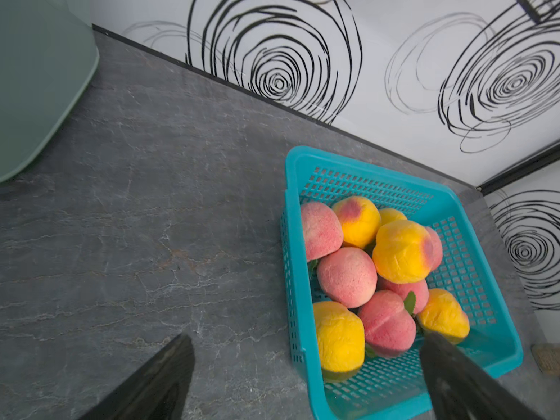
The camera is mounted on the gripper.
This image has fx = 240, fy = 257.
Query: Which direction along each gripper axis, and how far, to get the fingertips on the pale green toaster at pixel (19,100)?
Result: left by 9.1 in, up by 2.8 in, forward by 5.9 in
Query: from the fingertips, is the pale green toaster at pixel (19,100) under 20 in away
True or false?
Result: true
